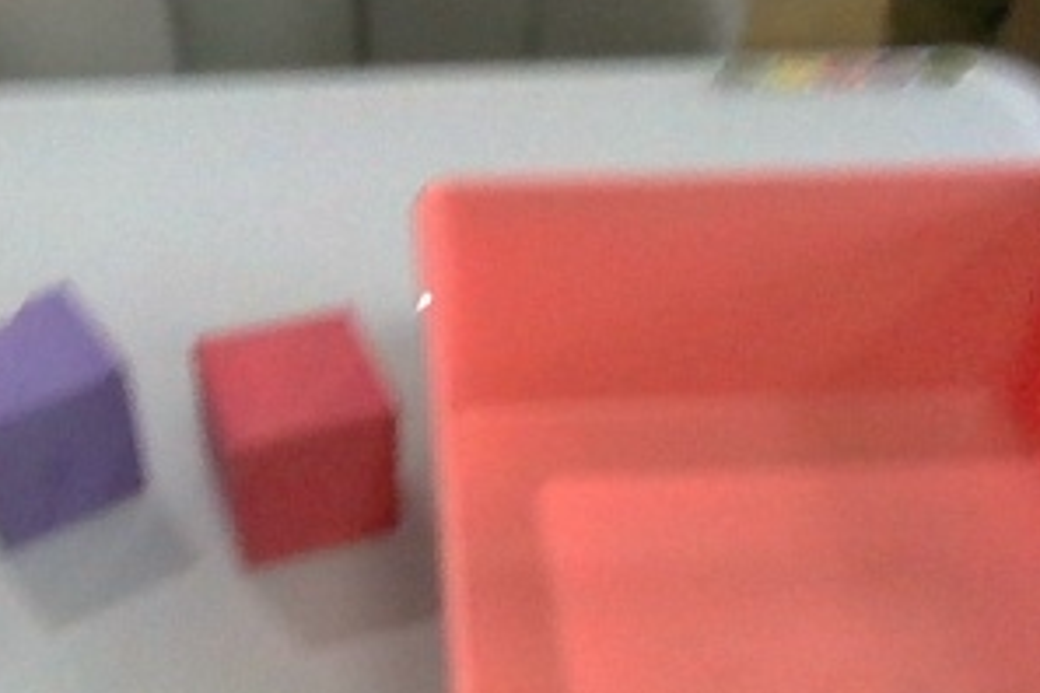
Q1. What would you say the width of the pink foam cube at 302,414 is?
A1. 0.062 m

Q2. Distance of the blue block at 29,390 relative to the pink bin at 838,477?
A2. 0.298 m

